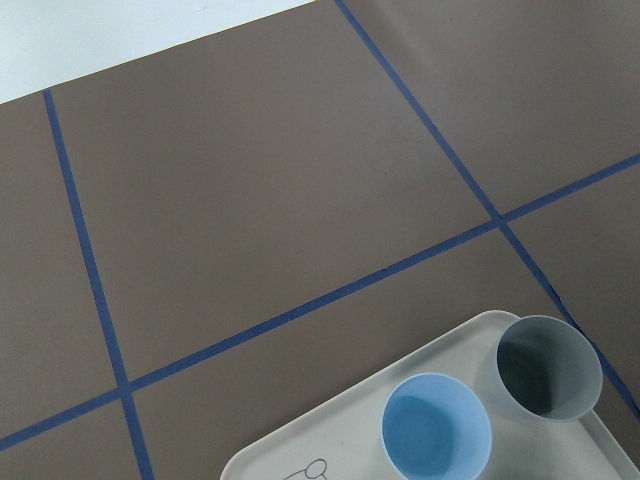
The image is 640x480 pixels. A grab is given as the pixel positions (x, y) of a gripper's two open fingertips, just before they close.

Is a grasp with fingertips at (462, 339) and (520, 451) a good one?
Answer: No

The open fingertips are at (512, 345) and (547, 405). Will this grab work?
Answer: No

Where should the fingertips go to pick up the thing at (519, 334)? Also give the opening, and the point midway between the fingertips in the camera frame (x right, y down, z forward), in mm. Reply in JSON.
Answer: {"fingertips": [[502, 321], [568, 429]], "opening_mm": 90, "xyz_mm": [167, 102, 364]}

